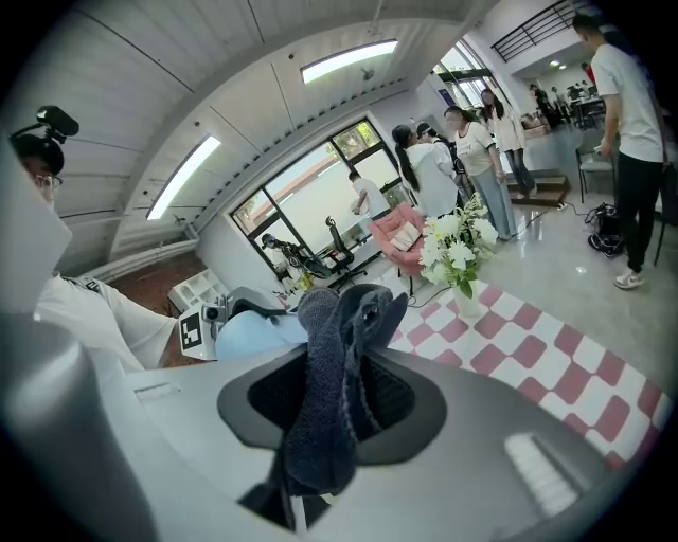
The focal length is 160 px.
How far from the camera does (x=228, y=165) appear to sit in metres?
2.054

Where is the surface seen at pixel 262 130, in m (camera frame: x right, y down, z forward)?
(-1.083, -2.004, 1.826)

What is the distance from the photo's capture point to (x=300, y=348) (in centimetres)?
9.2

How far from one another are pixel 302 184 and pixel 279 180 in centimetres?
47.8

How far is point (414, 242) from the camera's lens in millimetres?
1767

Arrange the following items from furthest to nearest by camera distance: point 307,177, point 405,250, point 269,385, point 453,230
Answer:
point 307,177 > point 405,250 > point 453,230 > point 269,385

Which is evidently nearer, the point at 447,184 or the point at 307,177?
the point at 447,184

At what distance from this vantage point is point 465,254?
0.249 metres

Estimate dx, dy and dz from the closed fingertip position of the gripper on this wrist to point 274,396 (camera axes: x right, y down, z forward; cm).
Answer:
(-2.4, 1.3, -4.2)

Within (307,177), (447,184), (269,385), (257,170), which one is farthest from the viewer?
(307,177)

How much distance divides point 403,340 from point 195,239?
12.712 ft

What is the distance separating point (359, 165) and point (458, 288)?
3.246 m

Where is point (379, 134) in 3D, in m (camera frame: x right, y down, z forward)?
(0.877, -2.611, 2.605)

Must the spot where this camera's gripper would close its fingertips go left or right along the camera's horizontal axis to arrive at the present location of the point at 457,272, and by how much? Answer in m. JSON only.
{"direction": "right", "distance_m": 0.258}

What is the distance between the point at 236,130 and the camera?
1.495 m

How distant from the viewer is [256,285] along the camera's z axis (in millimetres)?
3161

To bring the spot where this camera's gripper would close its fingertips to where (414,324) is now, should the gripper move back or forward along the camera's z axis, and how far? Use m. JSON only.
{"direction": "forward", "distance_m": 0.421}

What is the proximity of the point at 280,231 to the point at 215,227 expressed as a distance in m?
1.380

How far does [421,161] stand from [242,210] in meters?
3.250

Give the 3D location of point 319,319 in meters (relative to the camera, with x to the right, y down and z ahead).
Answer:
(-0.011, 0.035, 0.102)

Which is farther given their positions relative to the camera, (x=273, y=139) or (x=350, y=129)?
(x=350, y=129)

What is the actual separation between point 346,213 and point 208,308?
314.6 cm

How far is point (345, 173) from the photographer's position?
2903 mm

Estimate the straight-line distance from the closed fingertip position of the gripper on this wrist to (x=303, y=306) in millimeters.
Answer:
29

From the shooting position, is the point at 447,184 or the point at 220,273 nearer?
the point at 447,184

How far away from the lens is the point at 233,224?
2841 millimetres

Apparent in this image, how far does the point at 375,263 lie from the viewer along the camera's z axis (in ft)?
9.683
